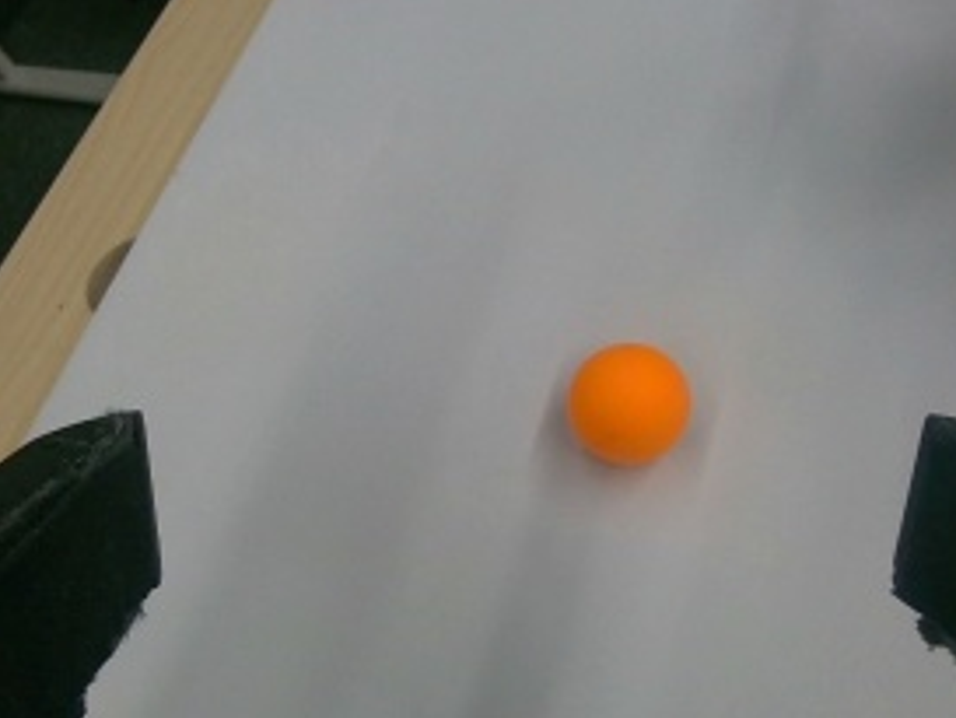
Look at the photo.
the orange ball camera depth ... 9.4 in
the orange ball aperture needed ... 1.5 in
